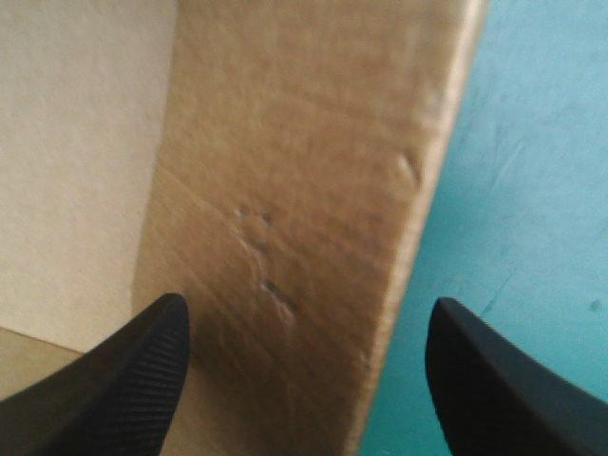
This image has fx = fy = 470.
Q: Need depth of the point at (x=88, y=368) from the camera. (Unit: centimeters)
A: Roughly 8.3 cm from the viewpoint.
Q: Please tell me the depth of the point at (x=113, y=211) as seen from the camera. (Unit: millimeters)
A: It's about 200 mm away.
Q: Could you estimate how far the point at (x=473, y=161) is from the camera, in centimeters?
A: Estimated at 17.2 cm.
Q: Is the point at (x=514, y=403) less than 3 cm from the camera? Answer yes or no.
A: no
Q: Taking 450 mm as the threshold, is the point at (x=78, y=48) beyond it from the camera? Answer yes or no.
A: no
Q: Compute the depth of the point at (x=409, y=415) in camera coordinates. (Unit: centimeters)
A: About 19.7 cm.
